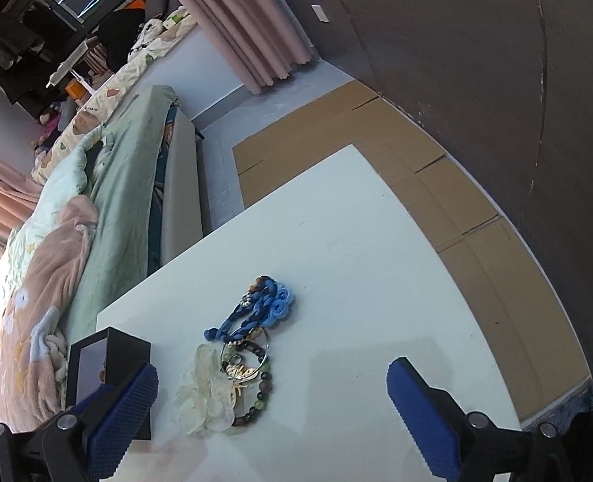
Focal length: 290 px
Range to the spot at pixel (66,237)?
Depth: 54.1 cm.
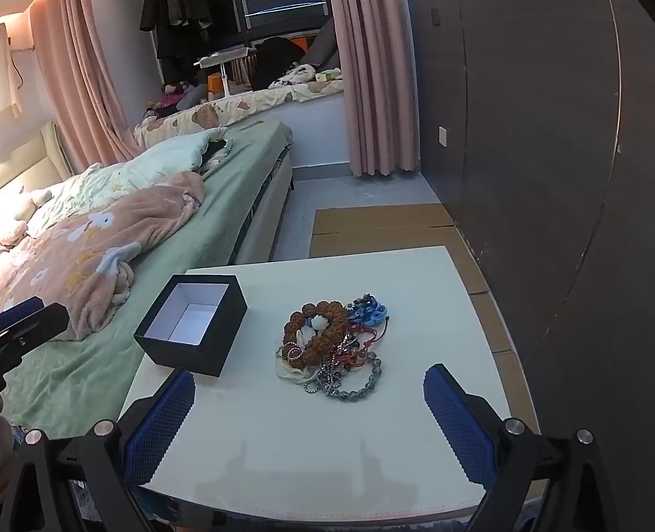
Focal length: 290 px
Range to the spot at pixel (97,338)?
Depth: 37.3 cm.
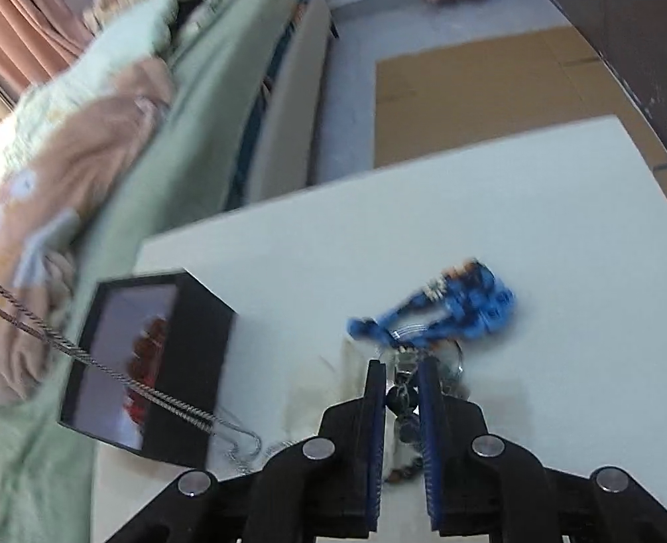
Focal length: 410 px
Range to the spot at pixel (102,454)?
Depth: 28.2 cm.
